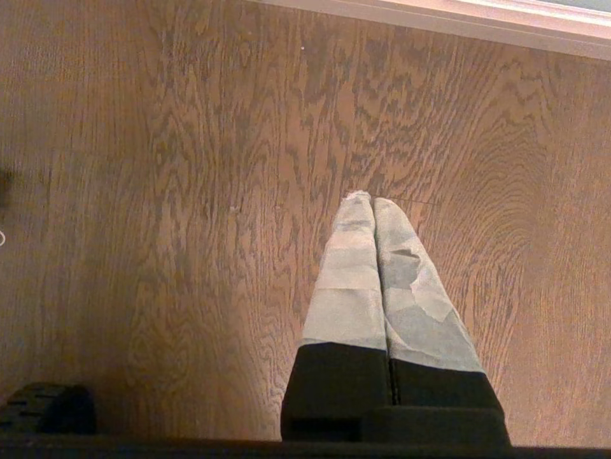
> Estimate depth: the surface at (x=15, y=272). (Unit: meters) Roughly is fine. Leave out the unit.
0.56
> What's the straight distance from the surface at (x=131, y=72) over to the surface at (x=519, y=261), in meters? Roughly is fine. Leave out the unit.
0.56
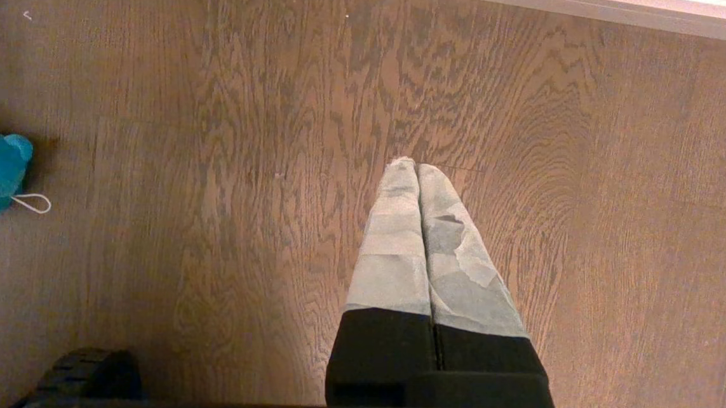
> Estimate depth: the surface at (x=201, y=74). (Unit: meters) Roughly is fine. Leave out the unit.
0.52
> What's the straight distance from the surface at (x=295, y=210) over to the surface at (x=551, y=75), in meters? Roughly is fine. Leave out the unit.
0.38
